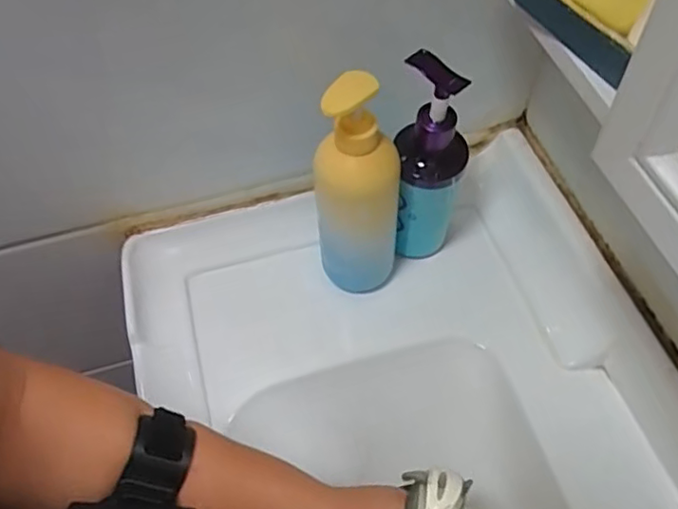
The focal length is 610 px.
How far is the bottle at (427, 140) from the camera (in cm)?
57.2
